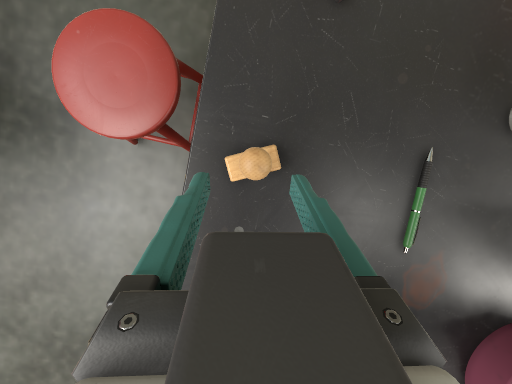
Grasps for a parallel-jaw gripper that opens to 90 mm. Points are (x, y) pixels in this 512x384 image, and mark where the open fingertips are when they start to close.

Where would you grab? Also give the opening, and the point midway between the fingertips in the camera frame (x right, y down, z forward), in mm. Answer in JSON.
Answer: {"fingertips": [[404, 199], [426, 203]], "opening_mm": 32, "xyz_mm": [211, 12, 281]}

